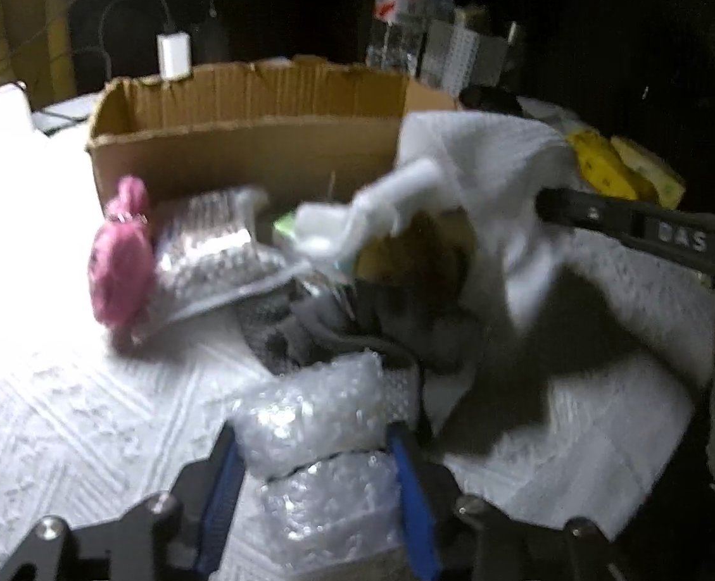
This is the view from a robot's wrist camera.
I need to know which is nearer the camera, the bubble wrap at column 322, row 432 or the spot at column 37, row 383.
bubble wrap at column 322, row 432
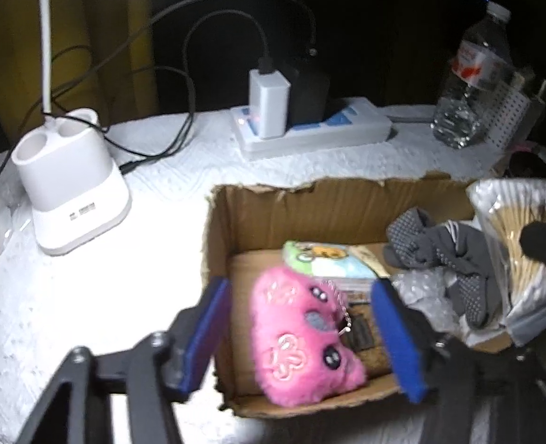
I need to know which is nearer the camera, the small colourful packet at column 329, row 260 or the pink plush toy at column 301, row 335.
pink plush toy
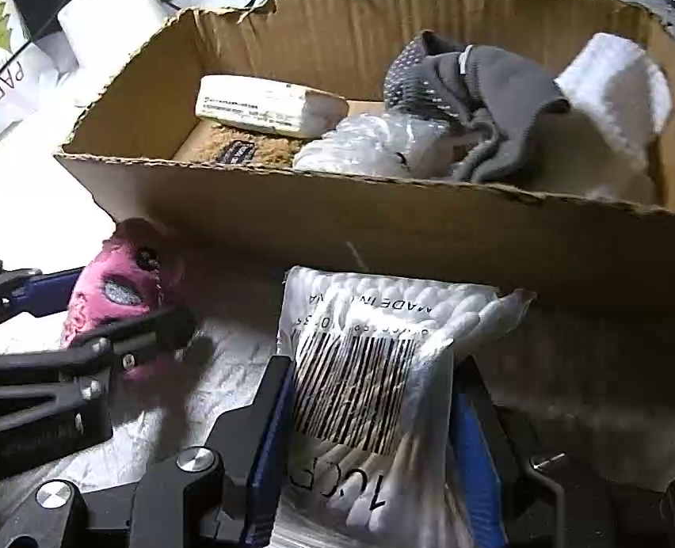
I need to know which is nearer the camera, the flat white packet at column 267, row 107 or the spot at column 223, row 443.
spot at column 223, row 443
